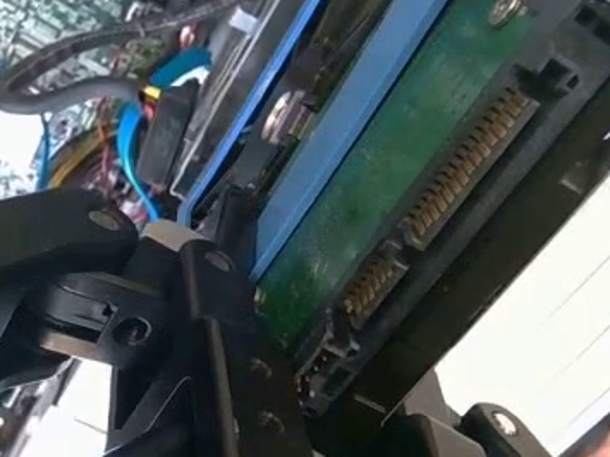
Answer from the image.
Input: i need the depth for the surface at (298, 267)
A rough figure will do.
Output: About 121 mm.
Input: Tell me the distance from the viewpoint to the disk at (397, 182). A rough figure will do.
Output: About 105 mm.
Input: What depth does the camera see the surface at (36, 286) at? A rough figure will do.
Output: About 94 mm.
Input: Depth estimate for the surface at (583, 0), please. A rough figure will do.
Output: About 86 mm.
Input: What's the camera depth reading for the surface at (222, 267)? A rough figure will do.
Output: About 117 mm.
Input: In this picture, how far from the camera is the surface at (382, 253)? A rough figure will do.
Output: About 104 mm.
